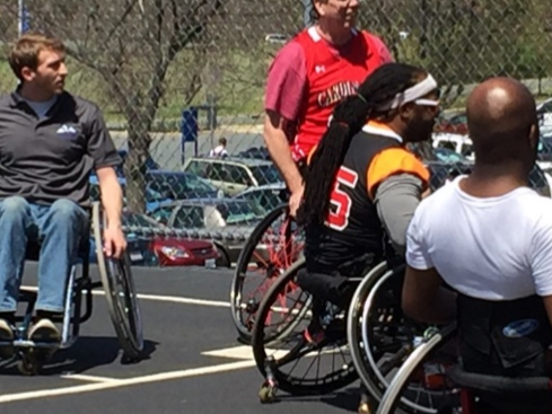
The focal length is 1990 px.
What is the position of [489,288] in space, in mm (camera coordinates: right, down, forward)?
(588, 224, 5484)

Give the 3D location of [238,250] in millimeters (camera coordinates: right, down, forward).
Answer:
(-244, 289, 13127)

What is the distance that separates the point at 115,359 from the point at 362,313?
2.29 metres

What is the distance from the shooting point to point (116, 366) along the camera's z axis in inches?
369

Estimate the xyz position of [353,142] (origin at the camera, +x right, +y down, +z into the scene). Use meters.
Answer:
(0.31, -0.25, 7.83)

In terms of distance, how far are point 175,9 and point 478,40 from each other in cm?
824

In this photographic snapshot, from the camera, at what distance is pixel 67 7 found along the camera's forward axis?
2236 centimetres

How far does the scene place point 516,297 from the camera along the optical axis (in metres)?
5.46

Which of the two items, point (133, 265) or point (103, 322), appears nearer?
point (103, 322)

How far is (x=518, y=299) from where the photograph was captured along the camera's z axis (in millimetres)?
5467

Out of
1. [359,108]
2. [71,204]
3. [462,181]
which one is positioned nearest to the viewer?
[462,181]

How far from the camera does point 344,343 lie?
27.7 feet

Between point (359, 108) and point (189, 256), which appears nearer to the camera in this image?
point (359, 108)

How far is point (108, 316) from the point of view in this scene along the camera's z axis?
1074 centimetres

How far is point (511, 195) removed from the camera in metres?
5.45

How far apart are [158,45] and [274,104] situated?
1297 cm

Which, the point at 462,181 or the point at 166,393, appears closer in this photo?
the point at 462,181

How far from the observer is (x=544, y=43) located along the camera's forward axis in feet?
44.0

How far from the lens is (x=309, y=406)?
328 inches

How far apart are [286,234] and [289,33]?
22.2 feet

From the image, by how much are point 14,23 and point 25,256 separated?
6.60 meters

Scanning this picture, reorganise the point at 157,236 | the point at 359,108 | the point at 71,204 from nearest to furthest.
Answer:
the point at 359,108 < the point at 71,204 < the point at 157,236

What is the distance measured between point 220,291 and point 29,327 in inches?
117
